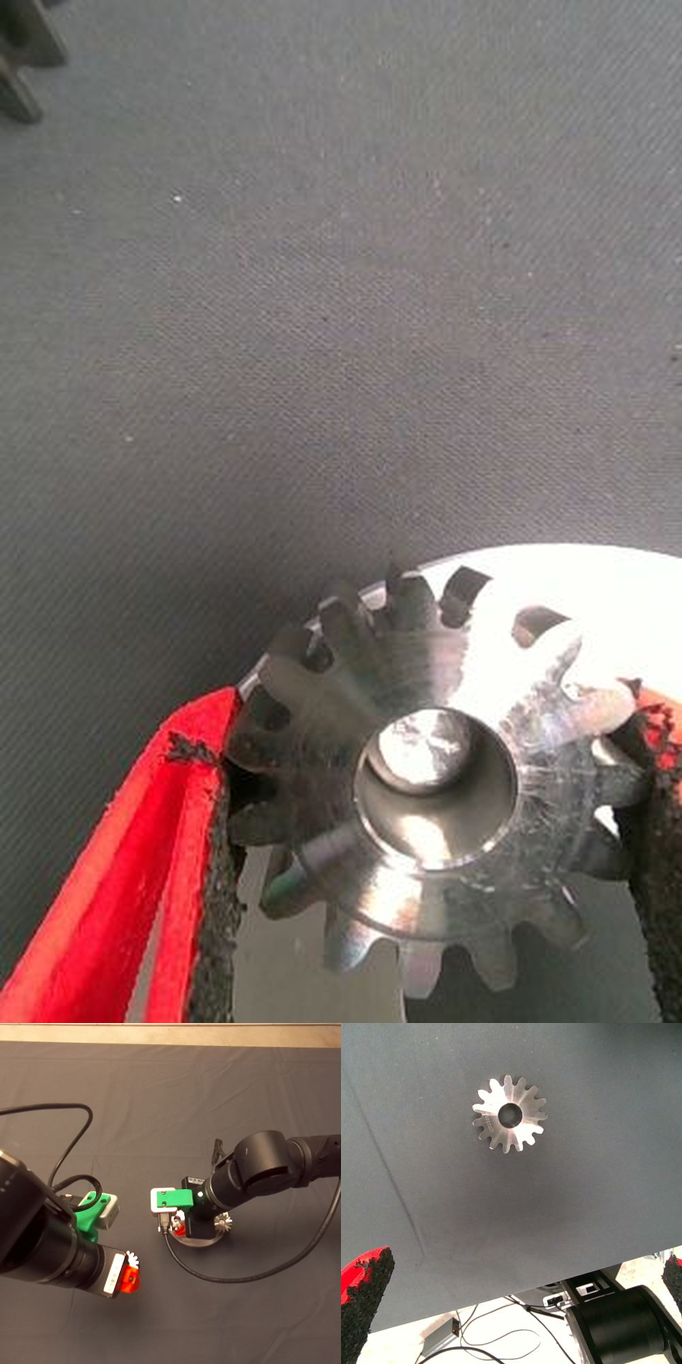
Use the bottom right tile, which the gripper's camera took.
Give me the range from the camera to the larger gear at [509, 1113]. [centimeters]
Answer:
Roughly 19 cm
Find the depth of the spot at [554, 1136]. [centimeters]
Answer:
Roughly 23 cm
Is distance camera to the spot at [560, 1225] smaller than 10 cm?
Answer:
No
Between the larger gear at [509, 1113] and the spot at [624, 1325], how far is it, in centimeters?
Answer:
Roughly 51 cm
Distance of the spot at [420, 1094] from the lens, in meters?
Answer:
Roughly 0.21 m
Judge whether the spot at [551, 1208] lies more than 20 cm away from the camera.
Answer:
Yes
